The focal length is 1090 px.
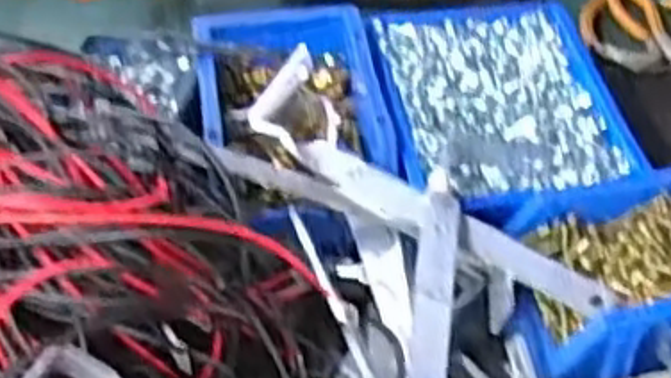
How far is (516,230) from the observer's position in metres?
0.635

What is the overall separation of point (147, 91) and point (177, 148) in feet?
0.439

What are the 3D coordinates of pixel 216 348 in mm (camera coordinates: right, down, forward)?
(-57, 78, 538)

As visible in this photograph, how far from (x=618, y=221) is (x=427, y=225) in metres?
0.119

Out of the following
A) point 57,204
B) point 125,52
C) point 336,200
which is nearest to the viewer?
point 57,204

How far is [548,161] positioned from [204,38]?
24.4 centimetres

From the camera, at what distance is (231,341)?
53.9cm

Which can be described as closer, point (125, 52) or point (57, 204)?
point (57, 204)

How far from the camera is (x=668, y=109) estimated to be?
2.664 ft

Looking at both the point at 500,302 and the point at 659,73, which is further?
the point at 659,73

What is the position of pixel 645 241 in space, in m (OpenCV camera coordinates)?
(0.180, 0.031, 0.625)

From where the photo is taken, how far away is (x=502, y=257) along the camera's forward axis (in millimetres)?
604

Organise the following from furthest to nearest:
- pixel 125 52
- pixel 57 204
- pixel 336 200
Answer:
pixel 125 52
pixel 336 200
pixel 57 204

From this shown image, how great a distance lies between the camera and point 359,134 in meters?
0.717

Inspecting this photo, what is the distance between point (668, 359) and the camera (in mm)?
578

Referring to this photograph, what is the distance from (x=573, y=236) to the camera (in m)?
0.631

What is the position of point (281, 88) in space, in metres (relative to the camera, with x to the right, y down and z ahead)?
(-0.034, -0.063, 0.689)

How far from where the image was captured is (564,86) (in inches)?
28.72

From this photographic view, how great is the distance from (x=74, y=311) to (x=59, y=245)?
47 mm

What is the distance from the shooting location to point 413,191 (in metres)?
0.629

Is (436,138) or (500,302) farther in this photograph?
(436,138)

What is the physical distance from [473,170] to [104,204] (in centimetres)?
24.4

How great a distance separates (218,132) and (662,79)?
0.358 metres
